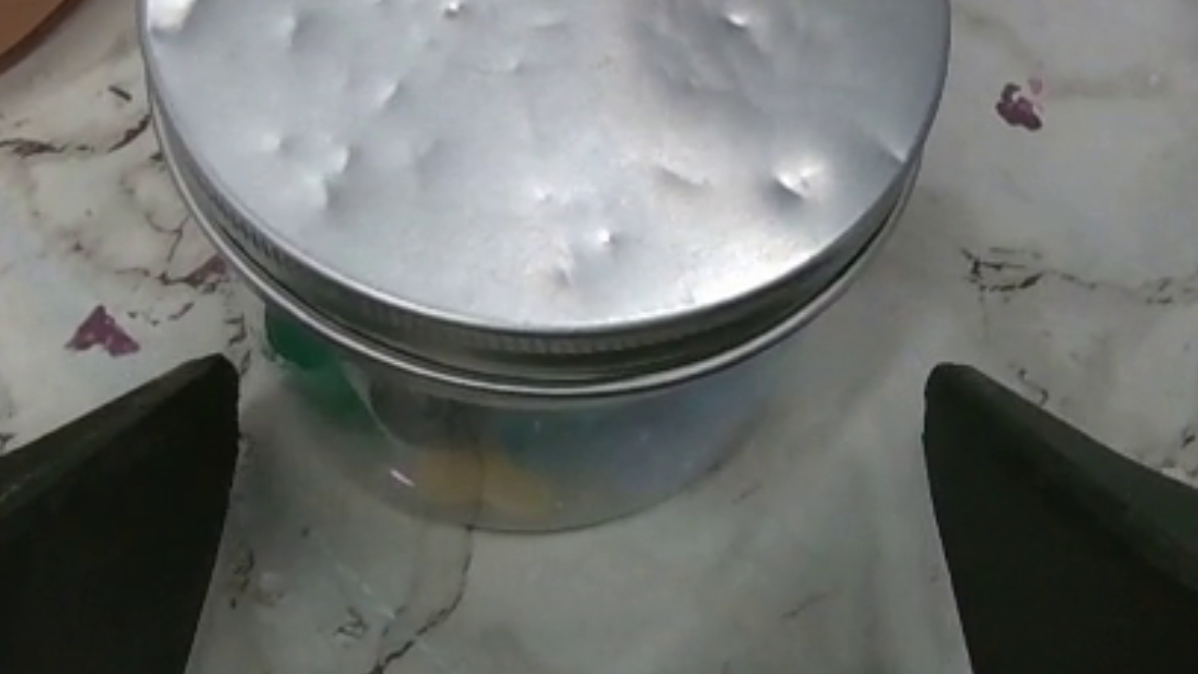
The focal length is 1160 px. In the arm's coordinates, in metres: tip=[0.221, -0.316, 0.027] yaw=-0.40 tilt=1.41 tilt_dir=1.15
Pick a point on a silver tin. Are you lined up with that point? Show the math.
Silver tin: at (546, 10)
Going straight down, the gripper lands at: (578, 392)
Offset right in the image ≈ -0.008 m
Offset up in the image ≈ 0.018 m
Image right, in the arm's axes = (cos(yaw), sin(yaw)) = (cos(-0.40), sin(-0.40)) = (0.921, -0.389)
Image up, in the arm's axes = (-sin(yaw), cos(yaw)) = (0.389, 0.921)
Move = offset right × image right + offset up × image up = -0.008 × (0.921, -0.389) + 0.018 × (0.389, 0.921) = (0.000, 0.020) m
Target = tip + move = (0.221, -0.316) + (0.000, 0.020) = (0.221, -0.296) m
Distance to move = √(0.000² + 0.020²) = 0.02000 m
Lined up (within 0.02 m)? 0.02000 ≥ 0.02, so no
